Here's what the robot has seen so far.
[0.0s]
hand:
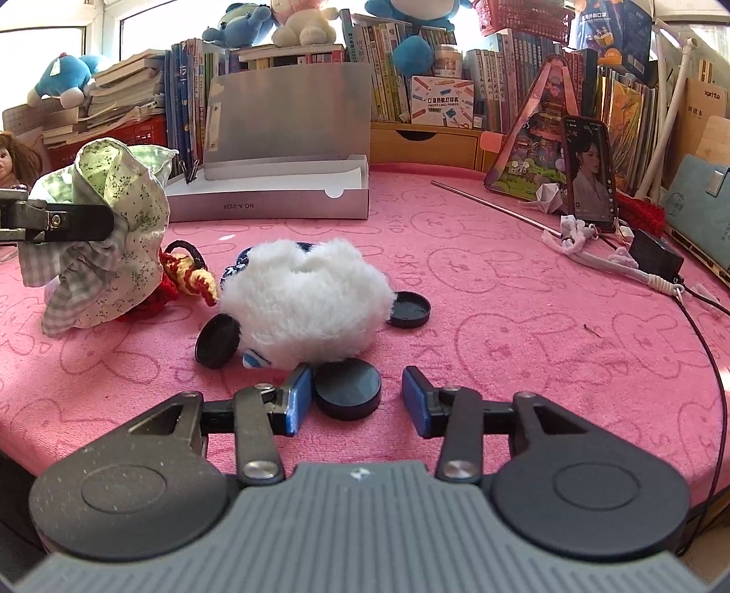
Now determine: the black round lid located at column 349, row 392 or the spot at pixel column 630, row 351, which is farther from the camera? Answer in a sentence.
I think the spot at pixel column 630, row 351.

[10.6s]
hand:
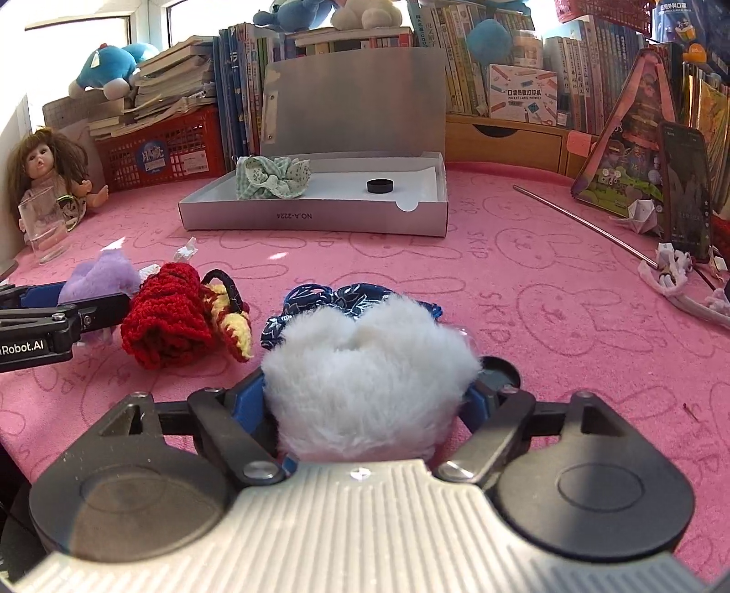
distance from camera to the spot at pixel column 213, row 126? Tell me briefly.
Somewhere near 54 cm.

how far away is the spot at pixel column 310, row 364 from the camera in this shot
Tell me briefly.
Somewhere near 12 cm.

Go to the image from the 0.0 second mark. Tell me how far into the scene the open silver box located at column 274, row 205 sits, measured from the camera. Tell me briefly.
Somewhere near 36 cm.

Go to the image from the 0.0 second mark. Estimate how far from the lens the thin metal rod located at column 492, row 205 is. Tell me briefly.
Around 43 cm.

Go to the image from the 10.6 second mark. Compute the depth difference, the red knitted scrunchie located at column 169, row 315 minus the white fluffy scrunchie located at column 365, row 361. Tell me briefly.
5 cm.

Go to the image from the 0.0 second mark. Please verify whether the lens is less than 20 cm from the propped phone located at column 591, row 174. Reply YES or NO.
NO

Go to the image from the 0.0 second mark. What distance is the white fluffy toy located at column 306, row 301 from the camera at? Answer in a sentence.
I'd estimate 17 cm.

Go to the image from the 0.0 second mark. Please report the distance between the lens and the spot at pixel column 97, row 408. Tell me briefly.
Depth: 14 cm.

